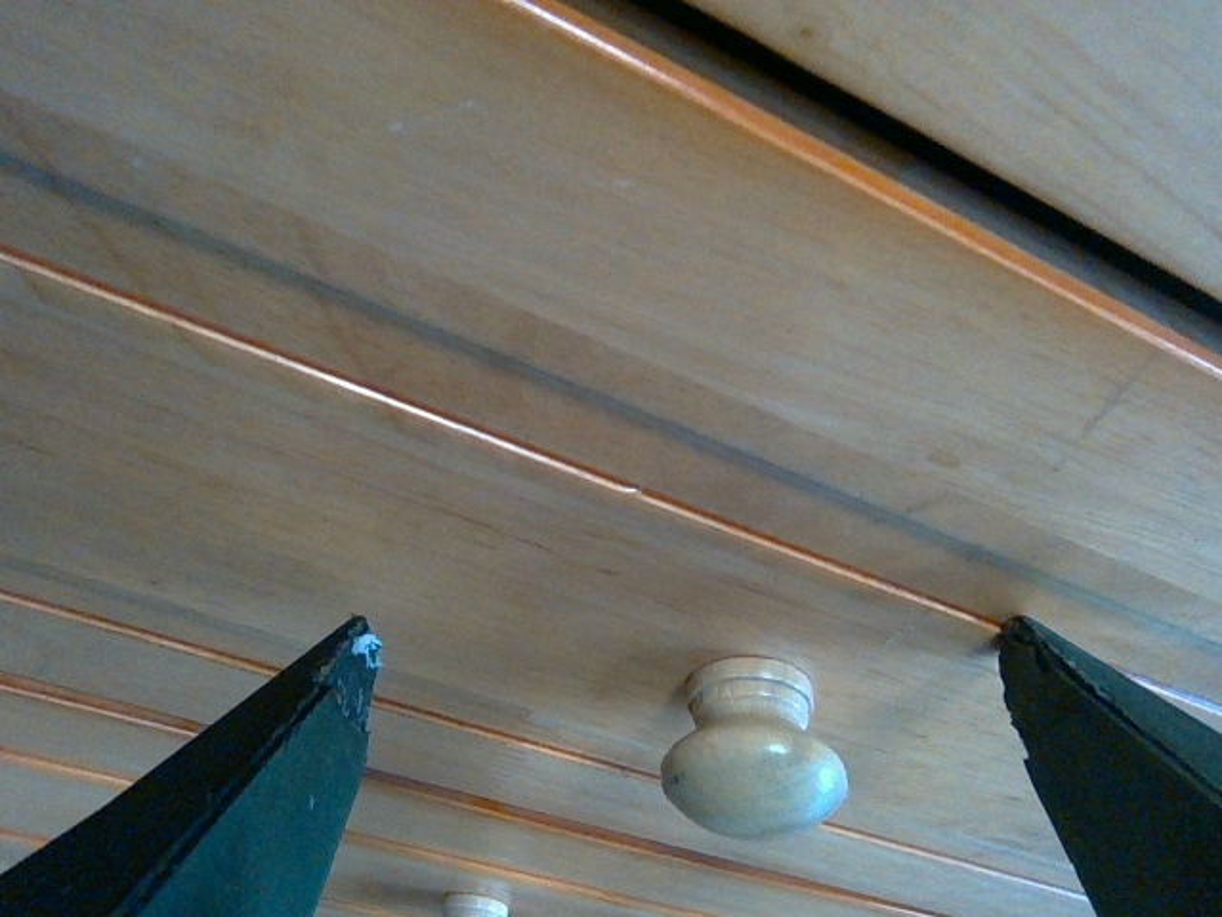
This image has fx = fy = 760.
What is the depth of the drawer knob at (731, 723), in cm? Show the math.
Real size ~ 2.4 cm
Edges: (707, 663), (776, 833)
Size in pixels = sqrt((776 - 707)**2 + (833 - 663)**2) = 183 px
Depth = focal length * real size / size in pixels = 760 * 2.4 / 183 = 10.0 cm
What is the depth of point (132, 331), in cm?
7.7
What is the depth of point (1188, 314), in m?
0.070
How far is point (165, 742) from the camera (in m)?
0.153
